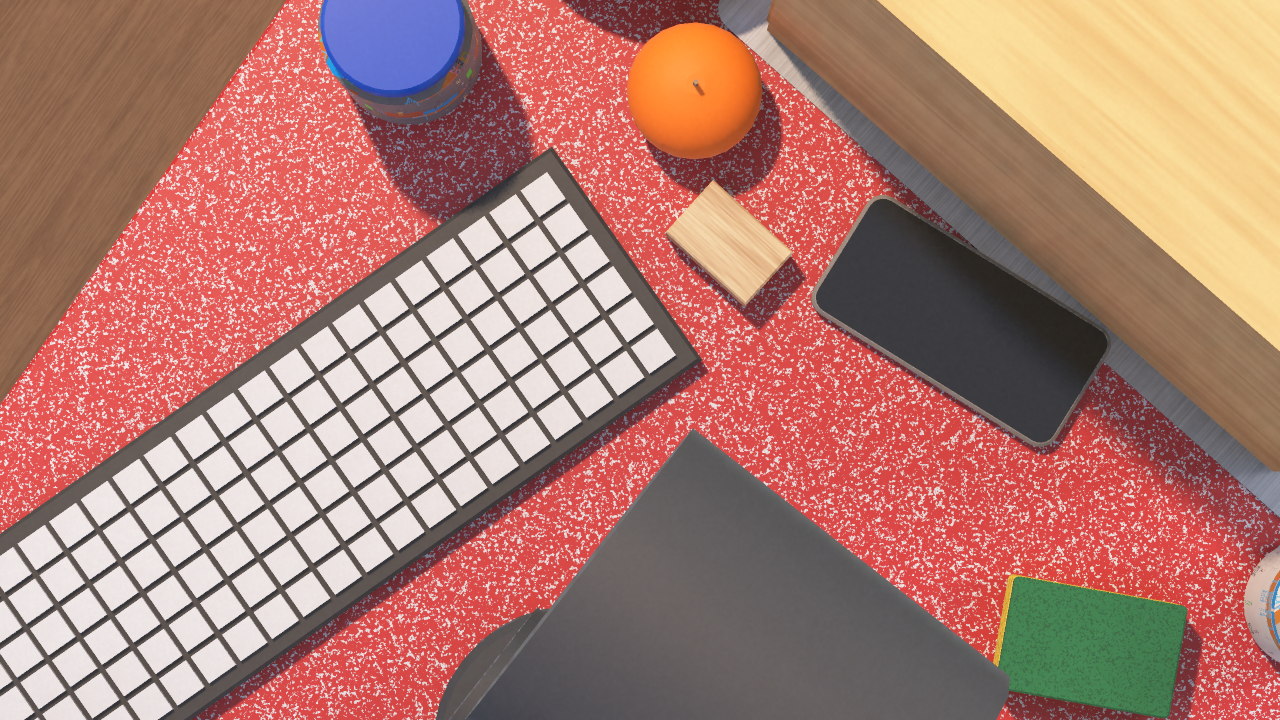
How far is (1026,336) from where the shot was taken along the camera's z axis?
161.6cm

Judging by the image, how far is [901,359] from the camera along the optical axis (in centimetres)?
161.6

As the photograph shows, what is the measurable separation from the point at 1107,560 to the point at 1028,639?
6.5cm

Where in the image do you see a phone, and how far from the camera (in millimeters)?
(961, 320), 1616 millimeters

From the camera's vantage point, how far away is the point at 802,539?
873 millimetres

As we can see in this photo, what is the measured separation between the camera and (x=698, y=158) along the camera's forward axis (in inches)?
62.98

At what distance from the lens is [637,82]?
158.0cm

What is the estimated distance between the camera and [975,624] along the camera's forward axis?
5.321 ft

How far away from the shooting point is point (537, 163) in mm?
1614

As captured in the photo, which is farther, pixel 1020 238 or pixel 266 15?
pixel 266 15

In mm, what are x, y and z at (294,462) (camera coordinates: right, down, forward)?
(-171, 51, 1607)

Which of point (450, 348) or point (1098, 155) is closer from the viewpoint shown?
point (1098, 155)

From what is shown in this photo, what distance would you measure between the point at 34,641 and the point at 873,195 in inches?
18.61

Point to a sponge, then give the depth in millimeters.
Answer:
(1090, 645), 1591 millimeters

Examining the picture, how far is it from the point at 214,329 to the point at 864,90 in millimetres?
348

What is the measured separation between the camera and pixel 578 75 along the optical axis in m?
1.629

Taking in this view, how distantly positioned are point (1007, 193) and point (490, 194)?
27.2 centimetres

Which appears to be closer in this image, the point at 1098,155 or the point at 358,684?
the point at 1098,155

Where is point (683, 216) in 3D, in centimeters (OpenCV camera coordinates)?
(2.1, -7.1, 160.2)
